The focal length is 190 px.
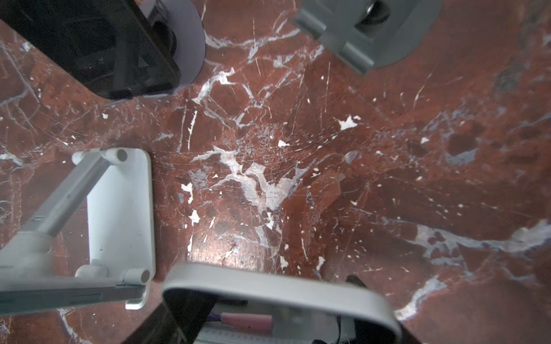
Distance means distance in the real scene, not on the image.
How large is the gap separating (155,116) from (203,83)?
2.09 inches

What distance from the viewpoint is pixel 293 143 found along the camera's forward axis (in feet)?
0.49

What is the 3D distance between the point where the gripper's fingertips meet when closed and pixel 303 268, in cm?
6.4

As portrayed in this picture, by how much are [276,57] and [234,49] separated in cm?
3.7

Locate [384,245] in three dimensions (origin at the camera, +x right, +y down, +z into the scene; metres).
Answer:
(0.083, 0.048, 0.139)

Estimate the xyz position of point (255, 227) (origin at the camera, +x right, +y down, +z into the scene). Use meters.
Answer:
(-0.011, 0.041, 0.156)

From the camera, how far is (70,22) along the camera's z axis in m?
0.10

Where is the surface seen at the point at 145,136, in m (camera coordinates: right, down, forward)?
(-0.112, -0.031, 0.177)

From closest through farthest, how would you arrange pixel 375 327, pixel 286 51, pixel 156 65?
pixel 375 327, pixel 156 65, pixel 286 51

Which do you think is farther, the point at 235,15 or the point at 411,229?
the point at 235,15

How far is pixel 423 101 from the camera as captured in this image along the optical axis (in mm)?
134

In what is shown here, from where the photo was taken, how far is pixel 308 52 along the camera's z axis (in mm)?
149

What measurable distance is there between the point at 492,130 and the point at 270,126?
0.15m

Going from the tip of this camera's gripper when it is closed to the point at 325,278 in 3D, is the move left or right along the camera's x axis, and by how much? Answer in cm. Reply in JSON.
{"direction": "right", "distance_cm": 4.4}

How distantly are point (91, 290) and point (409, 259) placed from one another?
8.08 inches

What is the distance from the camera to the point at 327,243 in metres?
0.15

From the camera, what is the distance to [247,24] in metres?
0.16

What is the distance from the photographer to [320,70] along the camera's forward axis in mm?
147

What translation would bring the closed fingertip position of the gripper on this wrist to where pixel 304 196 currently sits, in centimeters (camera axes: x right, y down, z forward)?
(2.8, -3.4, 5.5)

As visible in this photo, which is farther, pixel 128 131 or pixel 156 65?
pixel 128 131

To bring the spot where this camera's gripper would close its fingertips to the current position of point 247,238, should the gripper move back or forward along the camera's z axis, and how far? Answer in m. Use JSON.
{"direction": "forward", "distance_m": 0.063}

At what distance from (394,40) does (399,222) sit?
0.12 m

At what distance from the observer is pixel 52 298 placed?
0.10m

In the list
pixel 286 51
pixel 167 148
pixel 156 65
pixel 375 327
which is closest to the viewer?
pixel 375 327

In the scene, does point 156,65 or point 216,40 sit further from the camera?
point 216,40

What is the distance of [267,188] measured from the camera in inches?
6.07

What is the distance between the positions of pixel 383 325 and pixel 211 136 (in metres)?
0.15
